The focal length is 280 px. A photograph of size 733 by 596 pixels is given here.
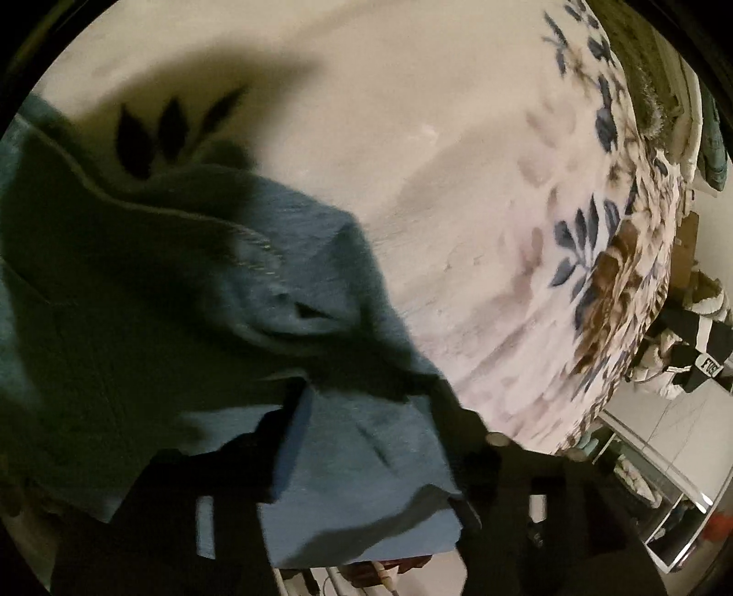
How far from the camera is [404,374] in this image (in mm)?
118

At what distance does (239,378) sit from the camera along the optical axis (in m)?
0.096
